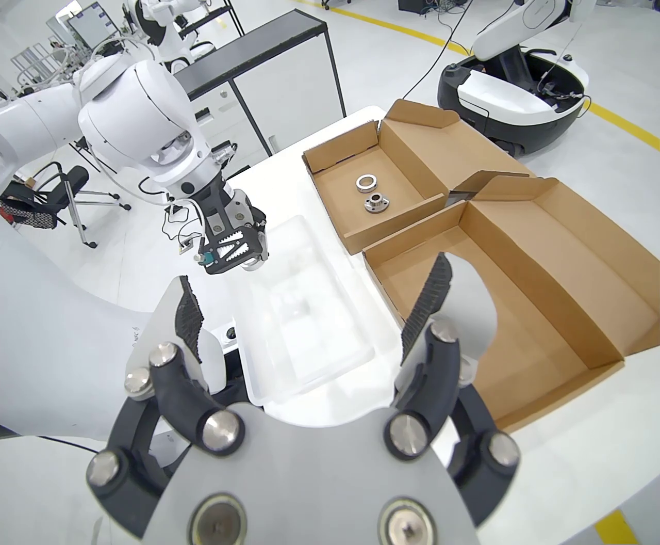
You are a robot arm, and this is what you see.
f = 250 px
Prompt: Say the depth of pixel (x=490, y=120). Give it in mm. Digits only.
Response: 1262

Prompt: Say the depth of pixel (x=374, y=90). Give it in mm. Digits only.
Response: 2157

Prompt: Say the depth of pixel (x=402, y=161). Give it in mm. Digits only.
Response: 598

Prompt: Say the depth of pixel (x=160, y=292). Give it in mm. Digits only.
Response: 1699

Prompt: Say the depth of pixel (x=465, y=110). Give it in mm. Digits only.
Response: 1339

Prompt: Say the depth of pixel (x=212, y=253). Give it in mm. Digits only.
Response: 282

